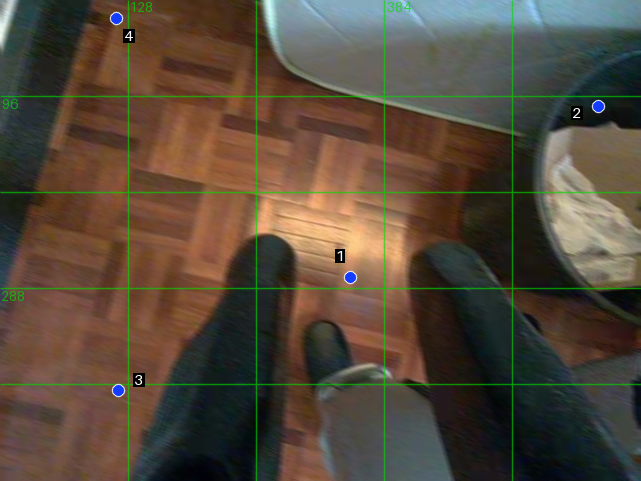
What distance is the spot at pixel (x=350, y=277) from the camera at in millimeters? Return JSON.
{"answer_mm": 645}
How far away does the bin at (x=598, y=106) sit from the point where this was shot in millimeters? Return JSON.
{"answer_mm": 489}
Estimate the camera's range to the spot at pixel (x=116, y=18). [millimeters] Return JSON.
{"answer_mm": 669}
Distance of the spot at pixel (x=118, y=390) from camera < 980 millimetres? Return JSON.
{"answer": true}
